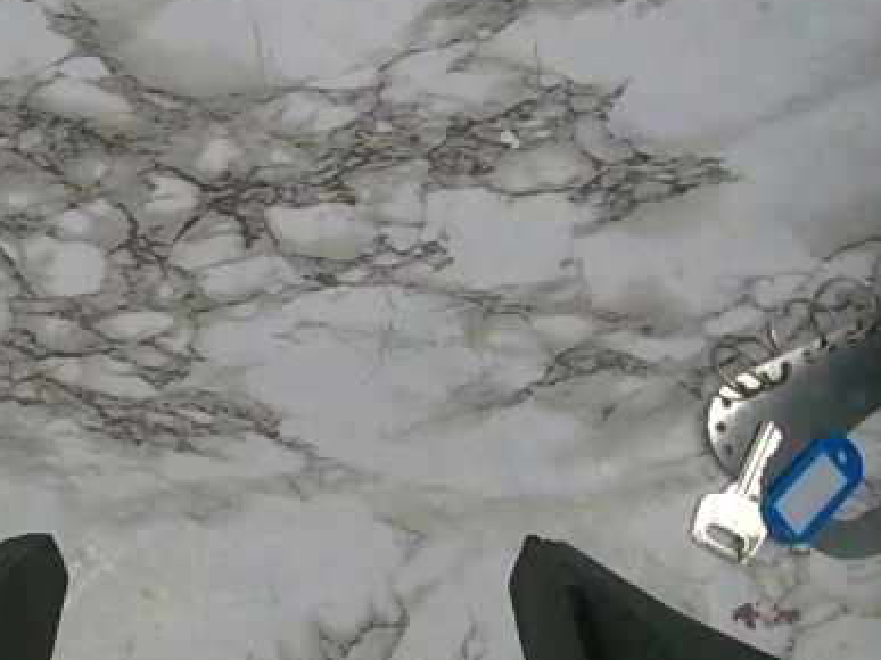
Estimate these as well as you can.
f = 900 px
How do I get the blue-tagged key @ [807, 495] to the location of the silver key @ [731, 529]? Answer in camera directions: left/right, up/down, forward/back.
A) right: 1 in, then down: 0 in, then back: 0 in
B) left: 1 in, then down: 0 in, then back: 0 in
B
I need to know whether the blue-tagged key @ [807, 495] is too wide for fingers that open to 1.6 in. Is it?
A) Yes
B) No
B
